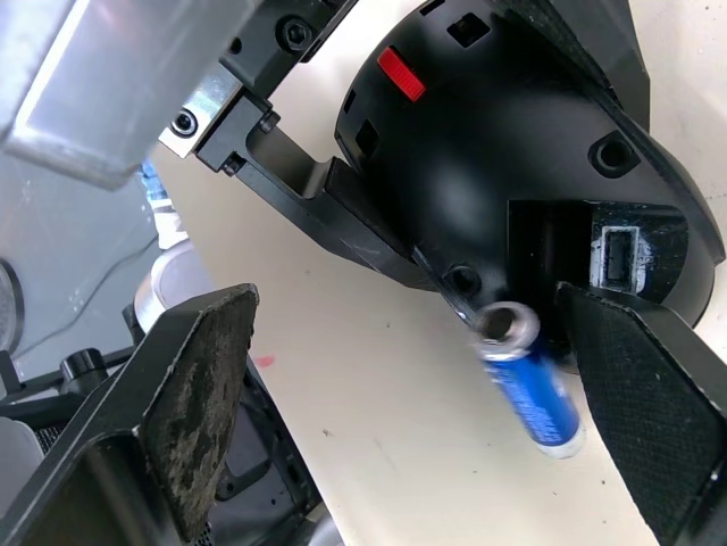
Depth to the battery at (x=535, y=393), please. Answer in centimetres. 9.5 cm
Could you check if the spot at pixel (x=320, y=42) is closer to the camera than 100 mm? yes
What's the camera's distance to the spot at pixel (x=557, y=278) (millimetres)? 99 mm
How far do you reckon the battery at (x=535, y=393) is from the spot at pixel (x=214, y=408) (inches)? 2.6 in
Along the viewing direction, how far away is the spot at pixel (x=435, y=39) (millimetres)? 108 mm
